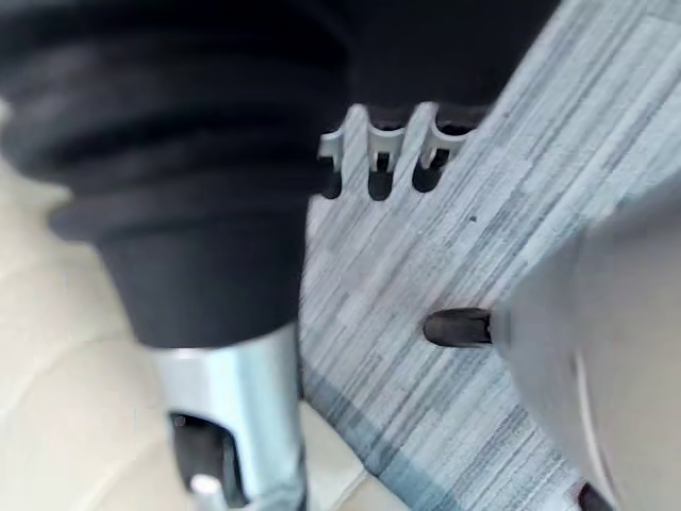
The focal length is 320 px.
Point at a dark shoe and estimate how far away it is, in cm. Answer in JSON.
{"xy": [450, 327], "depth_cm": 52.4}
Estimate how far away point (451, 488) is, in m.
0.524
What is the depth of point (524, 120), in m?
0.524
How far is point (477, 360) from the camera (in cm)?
52.5
